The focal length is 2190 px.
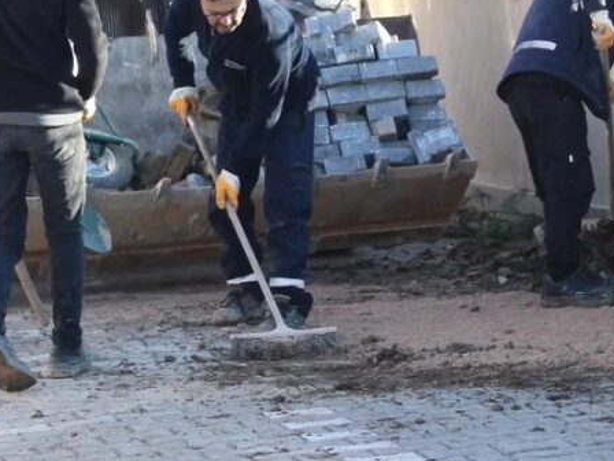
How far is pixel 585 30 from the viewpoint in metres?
10.4

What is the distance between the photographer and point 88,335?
31.7 ft

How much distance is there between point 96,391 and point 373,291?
2895 millimetres

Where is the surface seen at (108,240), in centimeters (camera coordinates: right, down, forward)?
(-88, 5, 970)

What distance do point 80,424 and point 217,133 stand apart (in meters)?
3.03

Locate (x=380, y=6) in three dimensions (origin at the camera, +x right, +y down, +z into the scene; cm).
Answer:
(53, -162, 1589)

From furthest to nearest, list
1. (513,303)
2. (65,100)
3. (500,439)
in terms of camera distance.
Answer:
1. (513,303)
2. (65,100)
3. (500,439)

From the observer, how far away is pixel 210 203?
401 inches

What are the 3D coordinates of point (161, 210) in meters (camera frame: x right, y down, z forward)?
(-0.68, -0.09, 10.27)

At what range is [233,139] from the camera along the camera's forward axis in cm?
967

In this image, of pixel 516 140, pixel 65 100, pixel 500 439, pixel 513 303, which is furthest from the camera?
pixel 516 140

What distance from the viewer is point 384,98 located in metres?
11.0

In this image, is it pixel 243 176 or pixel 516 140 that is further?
pixel 516 140

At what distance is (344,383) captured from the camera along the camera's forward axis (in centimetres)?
831

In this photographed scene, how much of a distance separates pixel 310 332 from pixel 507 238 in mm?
3560

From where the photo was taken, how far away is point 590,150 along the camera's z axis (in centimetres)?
1188

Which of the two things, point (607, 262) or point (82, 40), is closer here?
point (82, 40)

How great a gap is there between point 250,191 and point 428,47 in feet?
16.2

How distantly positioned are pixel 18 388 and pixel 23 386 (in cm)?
3

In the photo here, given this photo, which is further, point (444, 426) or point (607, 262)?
point (607, 262)

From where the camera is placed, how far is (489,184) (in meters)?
13.9

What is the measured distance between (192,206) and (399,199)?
42.7 inches

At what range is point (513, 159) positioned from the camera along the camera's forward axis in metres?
13.4
